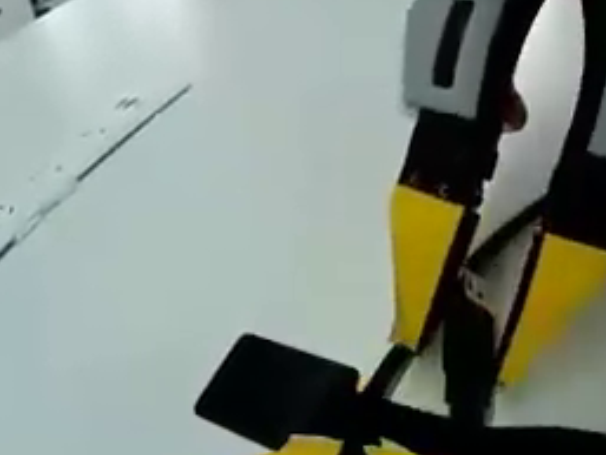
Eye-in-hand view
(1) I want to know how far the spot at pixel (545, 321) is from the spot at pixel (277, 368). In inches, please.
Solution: 3.4 in
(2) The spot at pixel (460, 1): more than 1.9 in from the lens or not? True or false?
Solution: true
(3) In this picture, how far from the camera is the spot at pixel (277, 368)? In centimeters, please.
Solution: 16.0 cm
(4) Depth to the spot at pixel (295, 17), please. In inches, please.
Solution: 16.7 in
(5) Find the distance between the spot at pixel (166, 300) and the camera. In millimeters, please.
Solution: 196 mm
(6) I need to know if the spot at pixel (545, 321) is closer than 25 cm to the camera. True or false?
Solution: true
